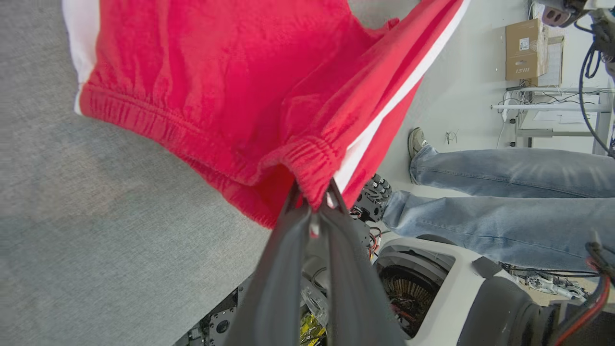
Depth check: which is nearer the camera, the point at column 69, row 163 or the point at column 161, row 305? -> the point at column 69, row 163
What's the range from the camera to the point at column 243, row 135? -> 18 cm
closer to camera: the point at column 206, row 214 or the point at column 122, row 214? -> the point at column 122, row 214
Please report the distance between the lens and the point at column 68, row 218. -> 13 cm
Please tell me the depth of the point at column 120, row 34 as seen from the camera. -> 14 cm
